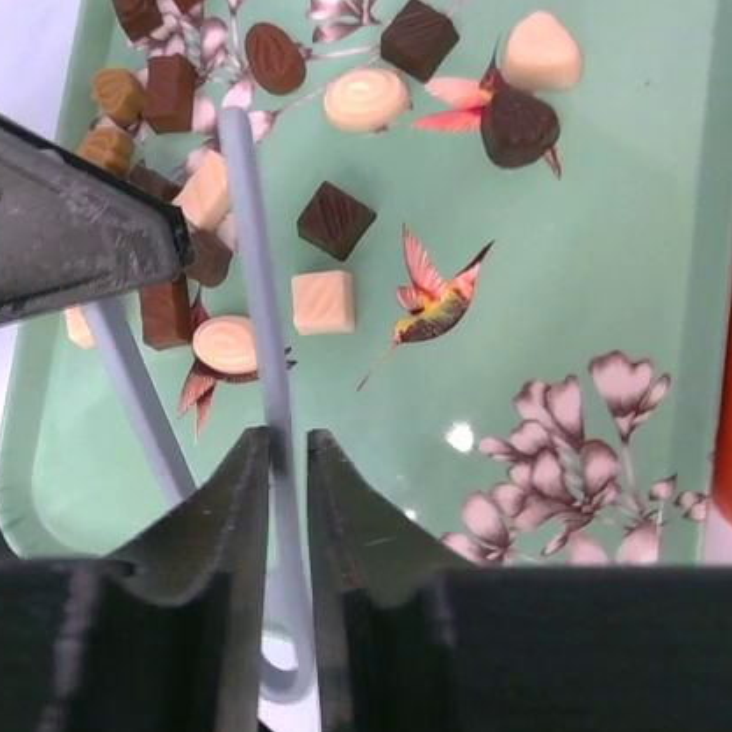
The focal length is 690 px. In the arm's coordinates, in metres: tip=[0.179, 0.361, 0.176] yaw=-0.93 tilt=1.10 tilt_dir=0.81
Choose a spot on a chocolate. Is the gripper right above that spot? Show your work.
Chocolate: at (418, 37)
Spot straight below the gripper: (286, 445)
Error right in the picture ≈ 0.017 m
Error up in the picture ≈ 0.185 m
Picture right, in the arm's axes = (cos(yaw), sin(yaw)) = (cos(-0.93), sin(-0.93)) = (0.598, -0.802)
Picture up, in the arm's axes = (-sin(yaw), cos(yaw)) = (0.802, 0.598)
Move = error right * picture right + error up * picture up = 0.017 * (0.598, -0.802) + 0.185 * (0.802, 0.598) = (0.159, 0.097) m
Goal = tip + move = (0.179, 0.361) + (0.159, 0.097) = (0.338, 0.458) m
Distance to move = sqrt(0.159^2 + 0.097^2) = 0.186 m
Lined up (within 0.02 m)? 0.186 >= 0.02, so no
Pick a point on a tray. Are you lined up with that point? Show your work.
Tray: at (539, 434)
Spot straight below the gripper: (286, 445)
Error right in the picture ≈ 0.054 m
Error up in the picture ≈ 0.012 m
Picture right, in the arm's axes = (cos(yaw), sin(yaw)) = (cos(-0.93), sin(-0.93)) = (0.598, -0.802)
Picture up, in the arm's axes = (-sin(yaw), cos(yaw)) = (0.802, 0.598)
Move = error right * picture right + error up * picture up = 0.054 * (0.598, -0.802) + 0.012 * (0.802, 0.598) = (0.042, -0.036) m
Goal = tip + move = (0.179, 0.361) + (0.042, -0.036) = (0.221, 0.325) m
Distance to move = sqrt(0.042^2 + (-0.036)^2) = 0.055 m
Lined up (within 0.02 m)? 0.055 >= 0.02, so no
